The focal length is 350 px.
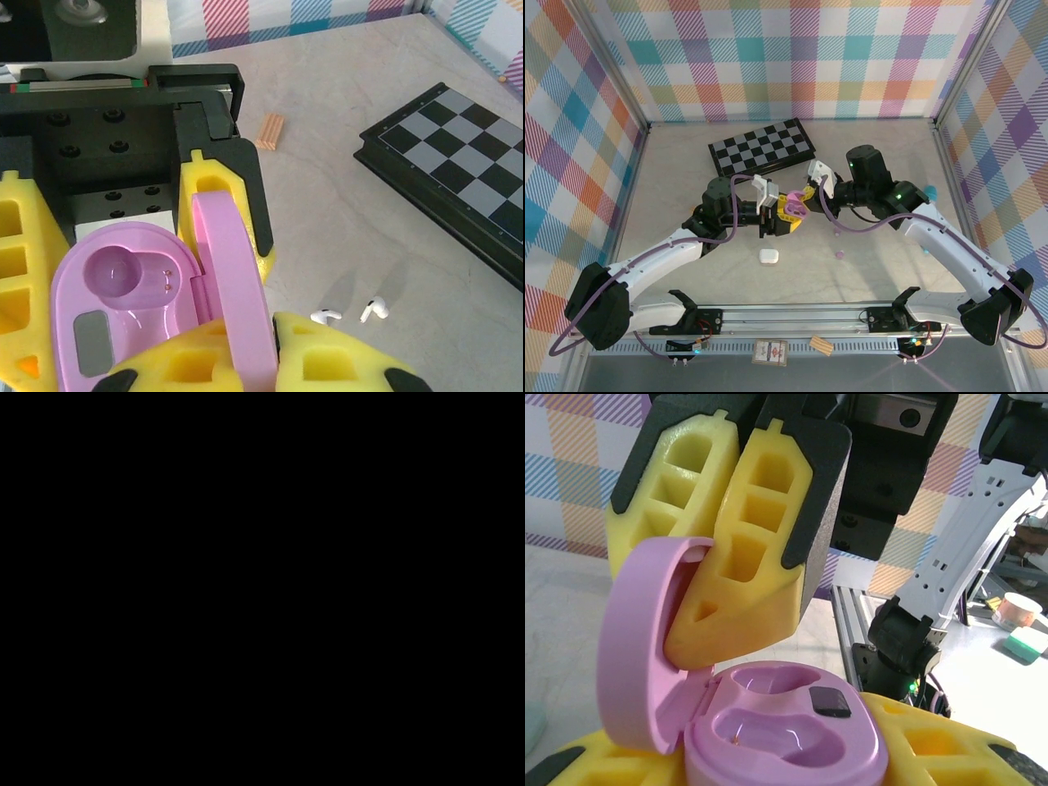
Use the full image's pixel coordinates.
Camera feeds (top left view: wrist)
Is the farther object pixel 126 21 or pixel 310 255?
pixel 310 255

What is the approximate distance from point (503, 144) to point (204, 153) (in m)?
0.48

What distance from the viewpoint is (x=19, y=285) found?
0.09 metres

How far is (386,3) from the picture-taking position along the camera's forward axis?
0.76 meters

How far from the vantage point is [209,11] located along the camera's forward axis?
656mm

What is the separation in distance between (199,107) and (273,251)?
0.177 feet

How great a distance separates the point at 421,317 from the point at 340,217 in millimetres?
142

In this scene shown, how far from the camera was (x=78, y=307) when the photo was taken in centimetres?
8.8

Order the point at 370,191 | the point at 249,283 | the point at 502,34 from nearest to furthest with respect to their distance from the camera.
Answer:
the point at 249,283 < the point at 370,191 < the point at 502,34

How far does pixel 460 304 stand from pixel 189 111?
383 millimetres

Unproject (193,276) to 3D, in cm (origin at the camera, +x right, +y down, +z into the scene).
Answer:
(-1.9, 2.2, 9.7)

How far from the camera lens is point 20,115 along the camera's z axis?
4.02 inches

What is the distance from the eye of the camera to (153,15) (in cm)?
10.9

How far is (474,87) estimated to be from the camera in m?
0.59

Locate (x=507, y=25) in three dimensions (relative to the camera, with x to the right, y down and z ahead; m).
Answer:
(0.417, -0.289, 0.603)

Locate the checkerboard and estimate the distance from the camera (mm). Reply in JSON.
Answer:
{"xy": [474, 181], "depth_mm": 425}

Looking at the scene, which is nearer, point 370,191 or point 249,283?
point 249,283

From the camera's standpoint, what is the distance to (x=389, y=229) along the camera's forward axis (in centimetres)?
43.3
